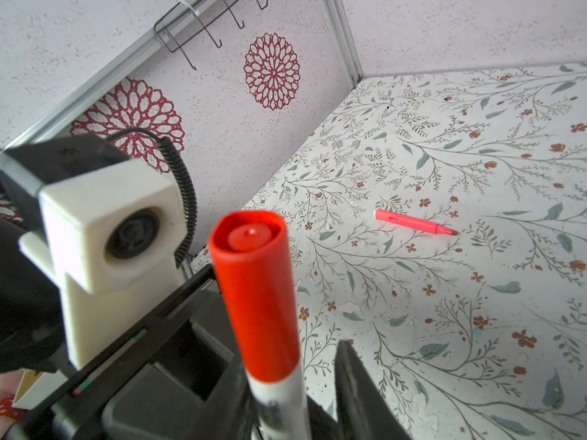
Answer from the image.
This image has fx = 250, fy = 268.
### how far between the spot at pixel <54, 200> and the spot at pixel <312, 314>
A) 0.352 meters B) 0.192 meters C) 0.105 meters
A

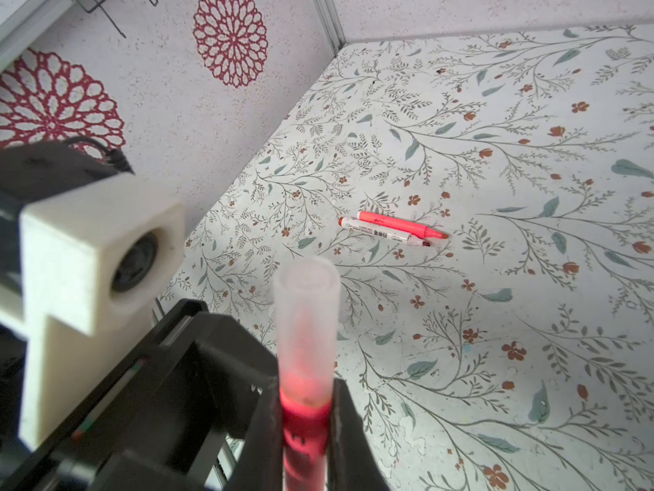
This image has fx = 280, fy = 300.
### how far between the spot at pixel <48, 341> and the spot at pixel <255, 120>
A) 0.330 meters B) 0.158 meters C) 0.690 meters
C

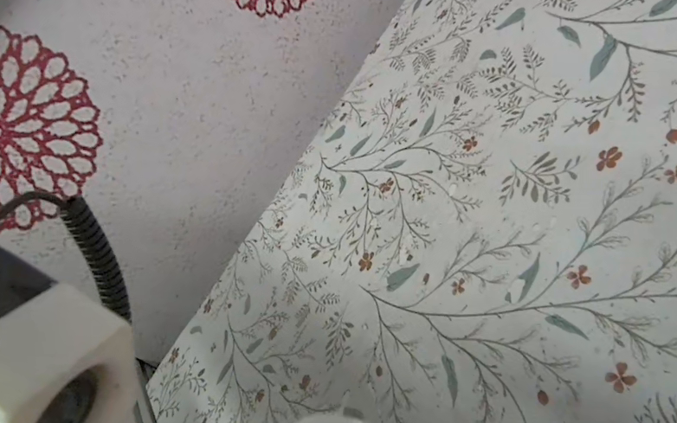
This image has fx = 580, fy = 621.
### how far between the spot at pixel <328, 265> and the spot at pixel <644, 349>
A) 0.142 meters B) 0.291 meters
B

